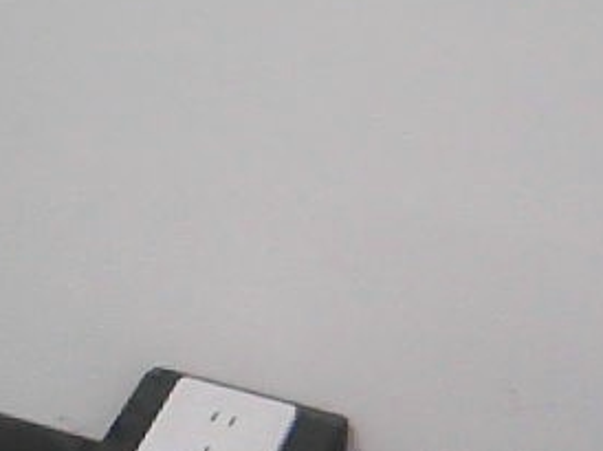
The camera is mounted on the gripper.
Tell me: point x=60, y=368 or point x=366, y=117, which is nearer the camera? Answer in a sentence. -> Of point x=60, y=368 and point x=366, y=117, nearest the camera position is point x=366, y=117.
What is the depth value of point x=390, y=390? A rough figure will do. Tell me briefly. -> Point x=390, y=390 sits 71 cm from the camera.
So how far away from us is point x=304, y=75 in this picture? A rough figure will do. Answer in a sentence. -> The distance from the camera to point x=304, y=75 comes out to 69 cm.
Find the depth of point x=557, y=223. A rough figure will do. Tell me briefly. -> The depth of point x=557, y=223 is 65 cm.
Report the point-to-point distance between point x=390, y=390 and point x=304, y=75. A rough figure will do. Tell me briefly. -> Point x=390, y=390 and point x=304, y=75 sit about 21 cm from each other.
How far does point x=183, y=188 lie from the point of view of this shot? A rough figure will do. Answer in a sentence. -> As far as I can tell, point x=183, y=188 is 74 cm from the camera.
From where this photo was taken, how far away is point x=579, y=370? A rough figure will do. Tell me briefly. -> Point x=579, y=370 sits 66 cm from the camera.
